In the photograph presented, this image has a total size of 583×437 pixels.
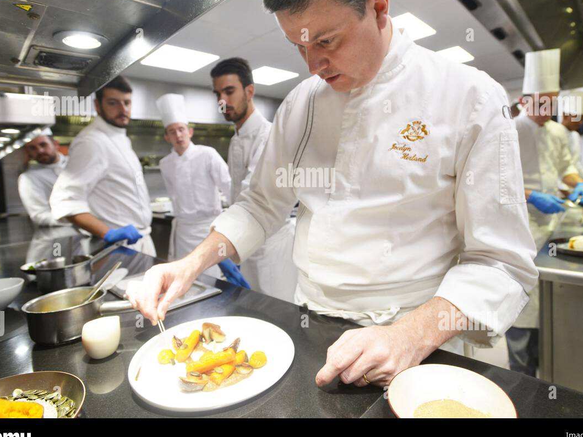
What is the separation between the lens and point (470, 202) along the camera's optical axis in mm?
779

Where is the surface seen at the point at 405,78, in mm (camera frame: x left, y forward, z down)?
(-321, 869, -392)

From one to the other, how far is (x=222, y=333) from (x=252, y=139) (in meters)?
2.02

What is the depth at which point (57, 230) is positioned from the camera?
3.18 meters

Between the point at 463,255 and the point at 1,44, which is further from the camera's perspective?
the point at 1,44

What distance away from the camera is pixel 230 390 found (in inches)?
25.0

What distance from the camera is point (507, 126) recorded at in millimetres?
766

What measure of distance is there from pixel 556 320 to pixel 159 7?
211 centimetres

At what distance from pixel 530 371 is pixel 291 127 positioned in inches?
92.9

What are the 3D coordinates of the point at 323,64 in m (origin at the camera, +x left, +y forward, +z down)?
(-0.09, 0.84, -0.41)

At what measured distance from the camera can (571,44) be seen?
2448 millimetres

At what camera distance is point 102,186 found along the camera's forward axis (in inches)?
104

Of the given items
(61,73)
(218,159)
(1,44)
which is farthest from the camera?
(218,159)

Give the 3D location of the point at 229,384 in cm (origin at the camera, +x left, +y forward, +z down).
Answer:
(12, 66, 33)

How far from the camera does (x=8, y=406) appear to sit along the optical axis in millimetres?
521

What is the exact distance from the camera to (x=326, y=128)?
102 centimetres

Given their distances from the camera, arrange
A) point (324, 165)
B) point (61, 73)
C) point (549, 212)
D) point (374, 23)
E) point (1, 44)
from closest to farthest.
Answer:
1. point (374, 23)
2. point (324, 165)
3. point (1, 44)
4. point (61, 73)
5. point (549, 212)

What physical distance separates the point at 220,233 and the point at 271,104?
6994 millimetres

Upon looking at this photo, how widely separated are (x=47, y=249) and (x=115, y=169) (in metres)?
0.77

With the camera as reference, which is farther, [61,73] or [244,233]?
[61,73]

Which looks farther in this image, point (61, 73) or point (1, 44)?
point (61, 73)

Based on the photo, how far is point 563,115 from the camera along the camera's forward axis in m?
3.09

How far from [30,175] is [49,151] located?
0.39m
